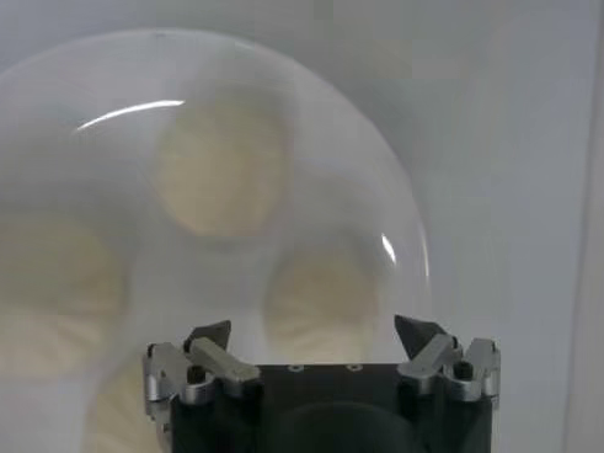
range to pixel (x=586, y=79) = 36.4 centimeters.
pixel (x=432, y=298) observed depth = 30.9 centimeters.
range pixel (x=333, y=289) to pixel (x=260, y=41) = 16.7 centimeters.
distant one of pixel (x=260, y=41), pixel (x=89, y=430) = Pixel (x=260, y=41).
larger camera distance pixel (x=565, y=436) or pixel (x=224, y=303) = Pixel (x=565, y=436).
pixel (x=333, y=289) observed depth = 27.2 centimeters.
